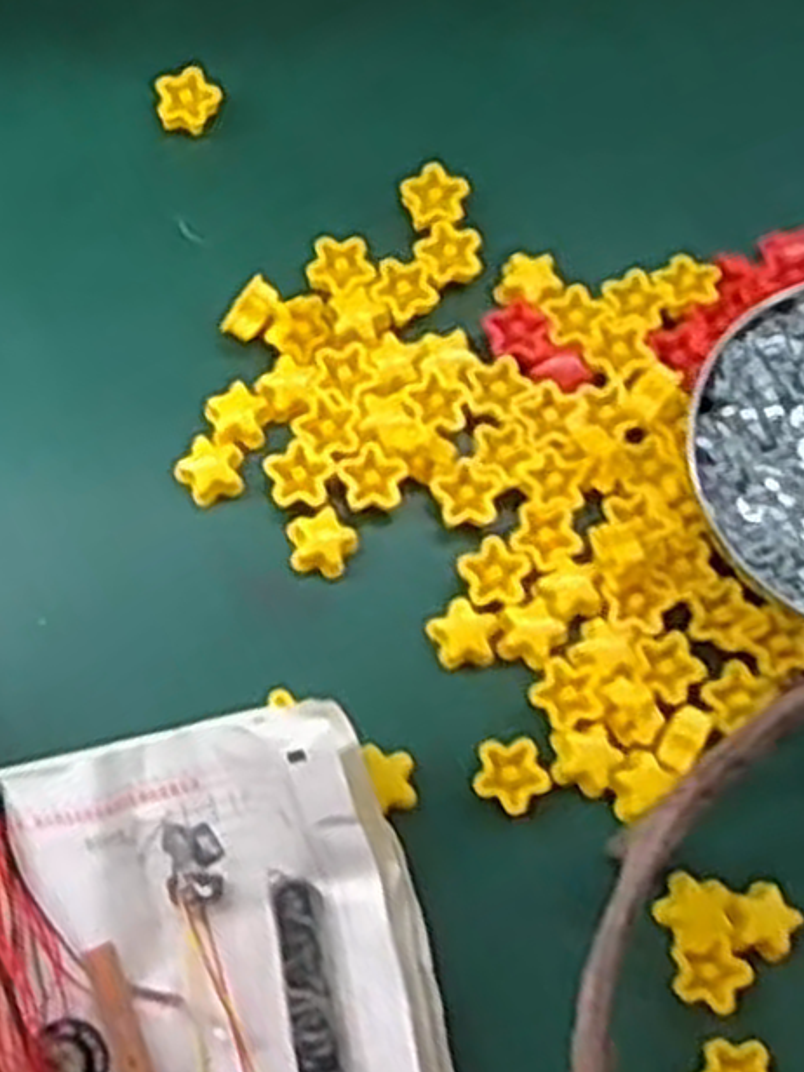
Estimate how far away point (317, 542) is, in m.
0.515
